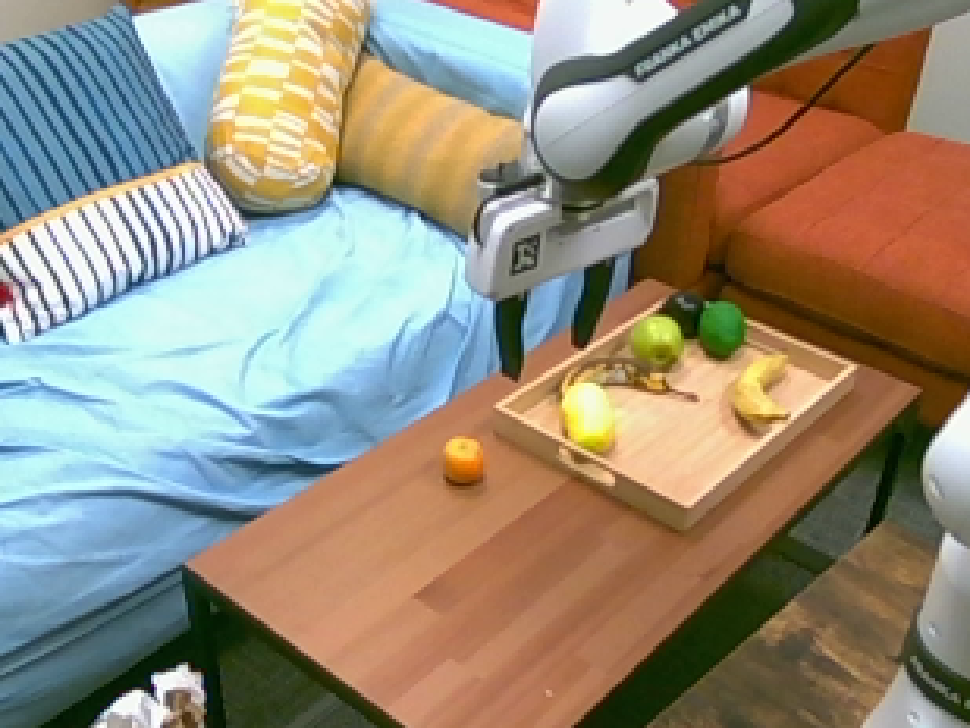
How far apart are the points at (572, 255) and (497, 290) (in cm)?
8.7
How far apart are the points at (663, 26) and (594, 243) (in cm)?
29.7
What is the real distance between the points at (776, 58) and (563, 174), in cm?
17.1
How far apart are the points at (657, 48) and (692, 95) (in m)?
0.038
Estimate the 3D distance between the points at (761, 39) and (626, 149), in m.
0.118
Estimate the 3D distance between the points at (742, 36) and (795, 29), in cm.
3.4
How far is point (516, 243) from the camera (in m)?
1.012
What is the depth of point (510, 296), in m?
1.052
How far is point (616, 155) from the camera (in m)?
0.849
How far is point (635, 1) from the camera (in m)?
0.920
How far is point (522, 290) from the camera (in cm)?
105.7
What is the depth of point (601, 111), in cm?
84.0
